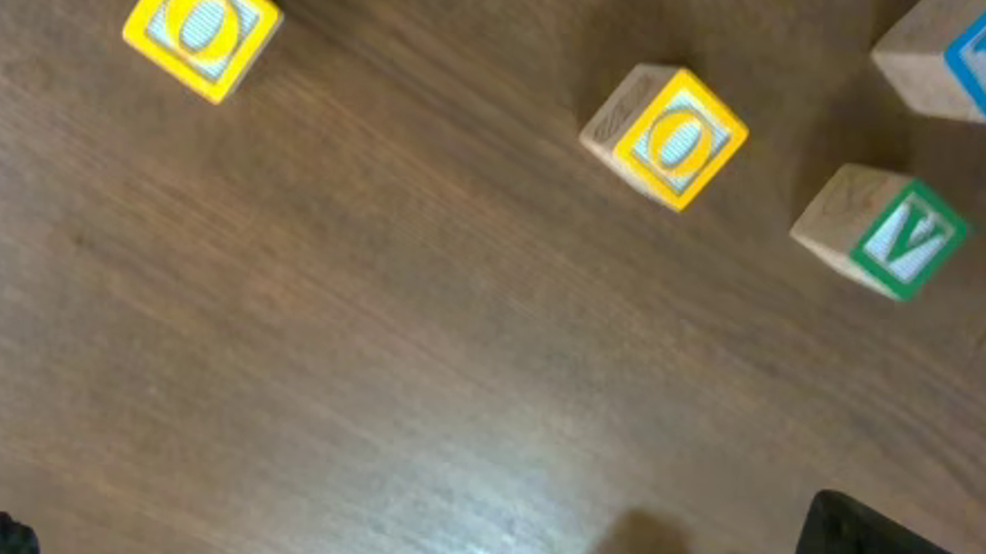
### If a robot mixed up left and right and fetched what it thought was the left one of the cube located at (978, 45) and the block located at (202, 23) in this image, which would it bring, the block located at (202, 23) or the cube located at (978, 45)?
the cube

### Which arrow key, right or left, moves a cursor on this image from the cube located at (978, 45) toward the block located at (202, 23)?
left

